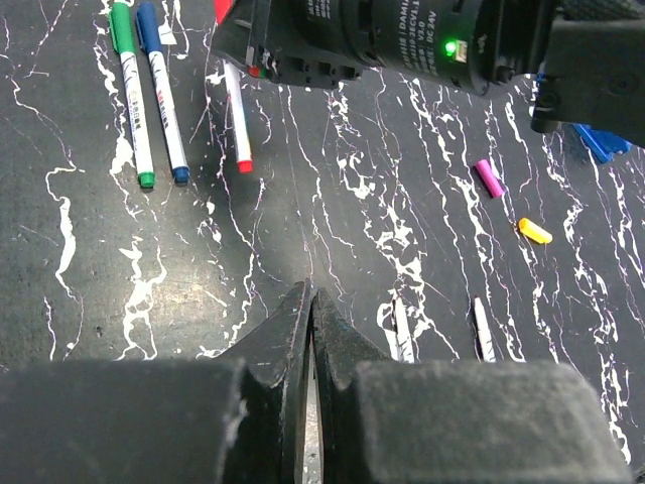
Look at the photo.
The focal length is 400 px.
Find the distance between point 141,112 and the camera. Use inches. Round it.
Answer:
11 in
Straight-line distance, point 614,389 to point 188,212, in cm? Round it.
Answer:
48 cm
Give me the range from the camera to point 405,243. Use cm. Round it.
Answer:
35 cm
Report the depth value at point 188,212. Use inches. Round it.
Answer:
11 in
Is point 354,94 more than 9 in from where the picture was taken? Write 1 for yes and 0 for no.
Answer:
1
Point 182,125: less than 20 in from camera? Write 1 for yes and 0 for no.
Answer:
1
